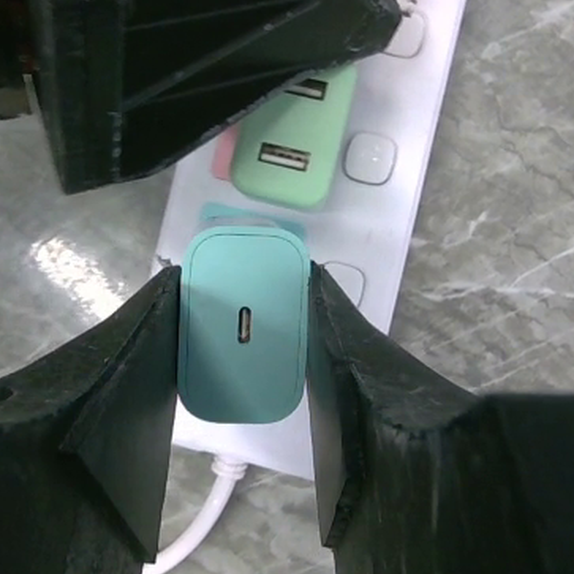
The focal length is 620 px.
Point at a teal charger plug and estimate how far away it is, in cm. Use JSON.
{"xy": [244, 299], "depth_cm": 13.3}
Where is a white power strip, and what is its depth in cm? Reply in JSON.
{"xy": [359, 231], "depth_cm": 19.6}
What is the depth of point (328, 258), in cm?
19.6
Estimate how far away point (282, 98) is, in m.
0.153
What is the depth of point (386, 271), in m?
0.194
